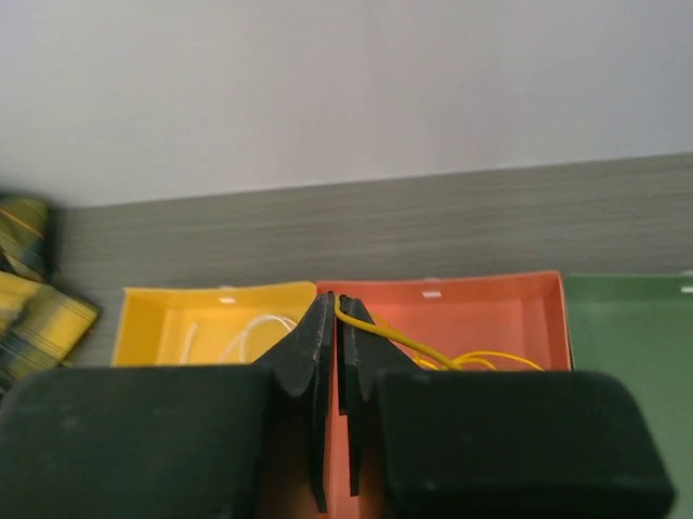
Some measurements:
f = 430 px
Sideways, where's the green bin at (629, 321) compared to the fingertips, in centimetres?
22.6 cm right.
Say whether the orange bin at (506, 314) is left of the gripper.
No.
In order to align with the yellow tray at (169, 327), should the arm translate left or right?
Left.
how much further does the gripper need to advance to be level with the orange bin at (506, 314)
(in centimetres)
Approx. 11.2 cm.
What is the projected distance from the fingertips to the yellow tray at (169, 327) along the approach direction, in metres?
Approx. 0.139 m.
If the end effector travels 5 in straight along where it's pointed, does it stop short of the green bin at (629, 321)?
No.
